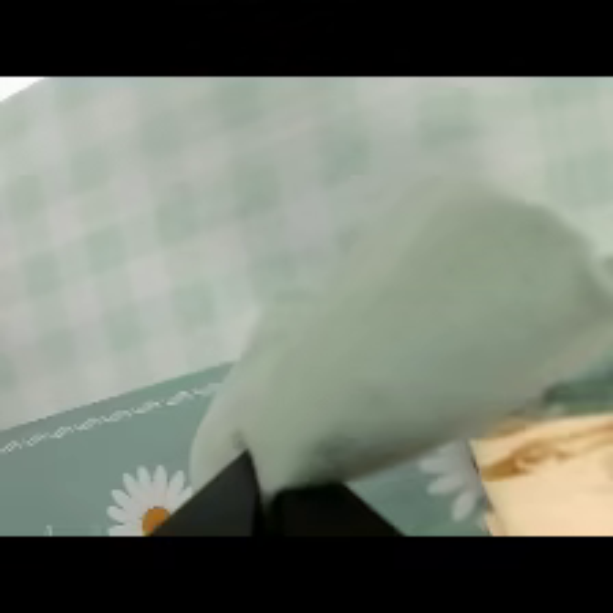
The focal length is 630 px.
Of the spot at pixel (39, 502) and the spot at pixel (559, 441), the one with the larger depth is the spot at pixel (39, 502).
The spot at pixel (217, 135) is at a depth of 561 millimeters.
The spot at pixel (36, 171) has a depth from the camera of 632 millimeters.
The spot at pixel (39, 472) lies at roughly 644 millimeters from the camera.
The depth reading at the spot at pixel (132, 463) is 605 millimeters.
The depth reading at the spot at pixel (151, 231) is 592 millimeters.
